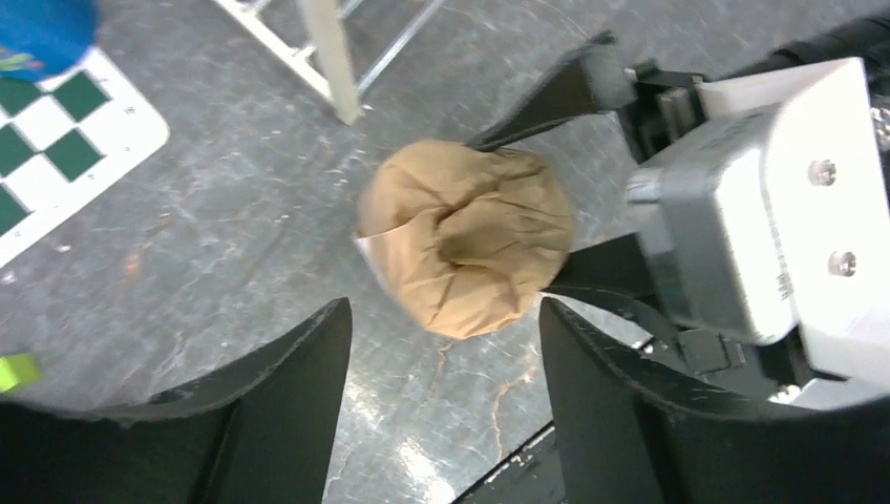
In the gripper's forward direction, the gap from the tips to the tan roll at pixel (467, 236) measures 0.066 metres.
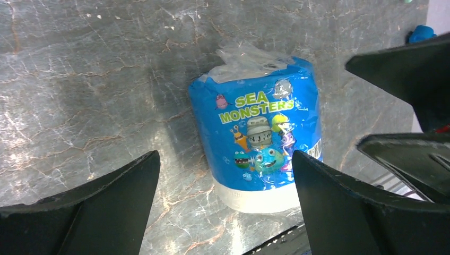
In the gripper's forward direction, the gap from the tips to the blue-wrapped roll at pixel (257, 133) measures 0.021 metres.
